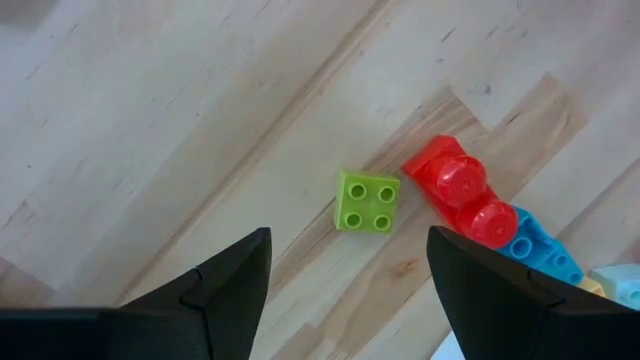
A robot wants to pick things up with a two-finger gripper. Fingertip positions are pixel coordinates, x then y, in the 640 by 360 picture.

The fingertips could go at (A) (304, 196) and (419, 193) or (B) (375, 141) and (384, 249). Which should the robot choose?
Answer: B

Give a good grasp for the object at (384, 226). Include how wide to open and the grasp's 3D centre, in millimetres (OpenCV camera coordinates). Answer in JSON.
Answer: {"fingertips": [[345, 238], [371, 154]], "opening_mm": 53, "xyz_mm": [21, 9, 192]}

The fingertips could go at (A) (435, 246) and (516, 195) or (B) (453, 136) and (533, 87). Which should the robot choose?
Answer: A

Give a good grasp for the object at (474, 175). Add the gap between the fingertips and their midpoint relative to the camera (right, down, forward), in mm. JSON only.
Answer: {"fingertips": [[416, 217], [488, 163]], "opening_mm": 53, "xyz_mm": [77, 5, 192]}

